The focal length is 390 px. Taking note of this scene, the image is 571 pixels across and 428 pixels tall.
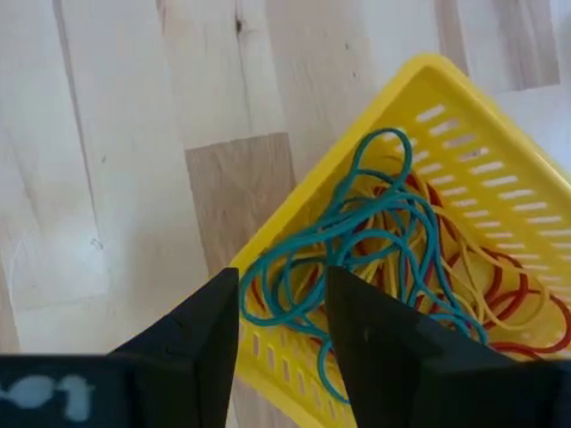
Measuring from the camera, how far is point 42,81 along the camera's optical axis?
15.6 centimetres

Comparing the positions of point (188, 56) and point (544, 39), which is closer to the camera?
point (188, 56)

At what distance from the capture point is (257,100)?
169mm

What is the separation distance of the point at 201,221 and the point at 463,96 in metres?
0.108

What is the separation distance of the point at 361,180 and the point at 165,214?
84 mm

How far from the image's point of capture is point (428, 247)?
16.3 cm

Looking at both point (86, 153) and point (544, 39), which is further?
point (544, 39)

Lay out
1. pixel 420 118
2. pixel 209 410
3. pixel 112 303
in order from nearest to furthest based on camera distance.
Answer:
pixel 209 410, pixel 420 118, pixel 112 303

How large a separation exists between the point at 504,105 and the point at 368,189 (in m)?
0.082

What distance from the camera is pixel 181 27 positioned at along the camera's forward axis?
0.538 ft

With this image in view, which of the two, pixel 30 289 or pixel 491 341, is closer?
pixel 30 289

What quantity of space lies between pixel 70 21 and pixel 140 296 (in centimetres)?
12.2

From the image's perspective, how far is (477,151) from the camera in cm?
13.9

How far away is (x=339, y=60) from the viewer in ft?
0.572

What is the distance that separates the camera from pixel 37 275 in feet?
0.515

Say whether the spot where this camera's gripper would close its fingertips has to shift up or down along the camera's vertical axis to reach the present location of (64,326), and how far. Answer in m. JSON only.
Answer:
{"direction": "down", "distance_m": 0.029}

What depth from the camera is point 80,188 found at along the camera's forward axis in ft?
0.522

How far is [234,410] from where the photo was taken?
170 millimetres

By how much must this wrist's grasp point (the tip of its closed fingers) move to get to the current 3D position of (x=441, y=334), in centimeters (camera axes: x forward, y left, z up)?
(-4.0, -2.7, -0.1)

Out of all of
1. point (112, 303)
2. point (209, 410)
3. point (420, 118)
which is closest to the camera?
point (209, 410)

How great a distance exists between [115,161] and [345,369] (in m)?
0.127

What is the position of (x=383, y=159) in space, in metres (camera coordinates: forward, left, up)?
(0.161, -0.040, 0.022)

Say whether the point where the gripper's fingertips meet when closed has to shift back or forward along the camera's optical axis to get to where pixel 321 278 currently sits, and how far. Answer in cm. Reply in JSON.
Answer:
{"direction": "forward", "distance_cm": 3.9}

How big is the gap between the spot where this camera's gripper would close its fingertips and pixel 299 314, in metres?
0.046

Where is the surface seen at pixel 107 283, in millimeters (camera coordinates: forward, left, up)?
(161, 78, -30)

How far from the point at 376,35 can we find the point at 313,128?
0.051 metres

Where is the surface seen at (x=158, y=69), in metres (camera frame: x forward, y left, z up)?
(0.163, 0.055, 0.063)
